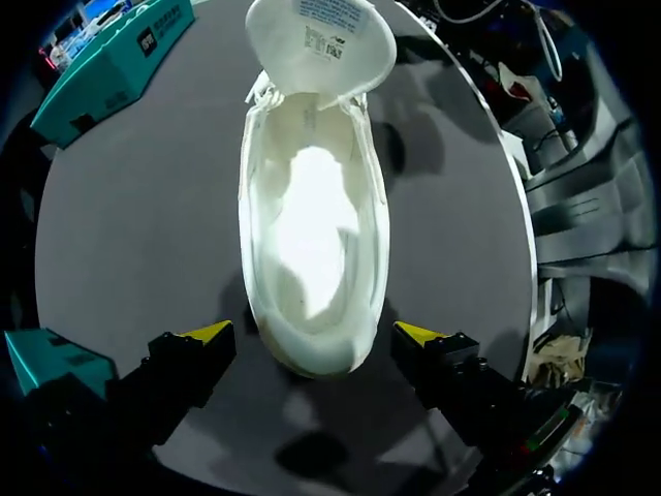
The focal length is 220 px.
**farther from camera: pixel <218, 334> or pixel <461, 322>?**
pixel <461, 322>

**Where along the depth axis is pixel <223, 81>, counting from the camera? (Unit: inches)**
8.4 inches

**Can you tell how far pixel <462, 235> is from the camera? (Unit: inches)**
8.4 inches

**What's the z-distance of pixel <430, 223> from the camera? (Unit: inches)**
8.3 inches

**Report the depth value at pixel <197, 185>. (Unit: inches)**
7.6 inches

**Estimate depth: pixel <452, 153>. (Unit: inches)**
9.1 inches

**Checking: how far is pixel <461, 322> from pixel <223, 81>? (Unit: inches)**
17.0 inches

